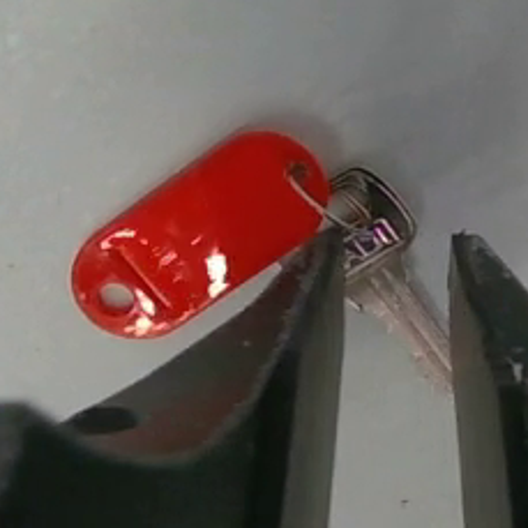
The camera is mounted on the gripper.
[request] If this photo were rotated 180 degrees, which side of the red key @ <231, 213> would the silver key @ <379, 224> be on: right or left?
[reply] Left
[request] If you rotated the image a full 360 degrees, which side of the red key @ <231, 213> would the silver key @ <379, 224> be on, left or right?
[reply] Right
